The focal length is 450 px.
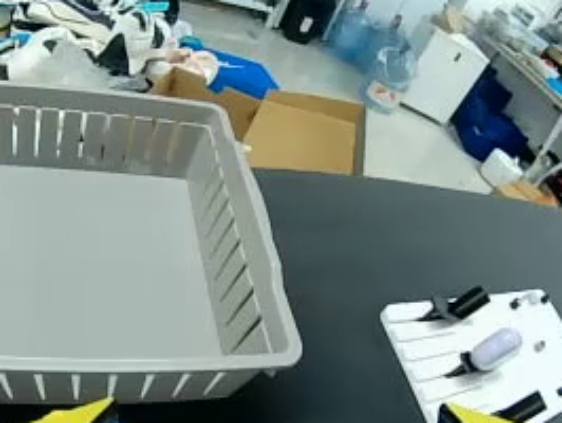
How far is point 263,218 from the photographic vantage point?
0.29m

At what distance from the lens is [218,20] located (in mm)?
2905

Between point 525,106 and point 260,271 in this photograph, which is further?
point 525,106

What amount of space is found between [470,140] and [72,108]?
2.98m

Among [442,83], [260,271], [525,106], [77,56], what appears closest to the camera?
[260,271]

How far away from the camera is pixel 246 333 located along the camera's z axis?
0.910ft

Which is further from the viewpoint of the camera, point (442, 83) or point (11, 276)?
point (442, 83)

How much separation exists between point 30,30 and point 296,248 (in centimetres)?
88.3

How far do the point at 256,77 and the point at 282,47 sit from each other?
164.1cm

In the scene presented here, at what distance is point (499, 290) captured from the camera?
49.4cm

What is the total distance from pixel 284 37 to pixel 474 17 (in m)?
1.65

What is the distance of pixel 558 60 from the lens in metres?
2.92

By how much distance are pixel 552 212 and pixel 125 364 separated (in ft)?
2.77

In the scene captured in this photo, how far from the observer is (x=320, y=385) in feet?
1.02

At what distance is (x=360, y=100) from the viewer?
2758 mm

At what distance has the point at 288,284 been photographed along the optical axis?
0.37m

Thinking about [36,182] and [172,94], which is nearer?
[36,182]

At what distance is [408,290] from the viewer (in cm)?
42.7

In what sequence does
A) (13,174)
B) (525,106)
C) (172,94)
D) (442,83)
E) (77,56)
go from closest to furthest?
(13,174)
(77,56)
(172,94)
(442,83)
(525,106)

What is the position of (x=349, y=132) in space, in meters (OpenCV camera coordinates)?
(0.127, -0.148, 0.813)

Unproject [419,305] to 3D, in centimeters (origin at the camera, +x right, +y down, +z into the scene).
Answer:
(13.2, 8.8, 40.3)

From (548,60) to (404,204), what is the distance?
10.986 ft

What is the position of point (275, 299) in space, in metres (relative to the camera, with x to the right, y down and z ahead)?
(-0.003, 0.051, 0.254)
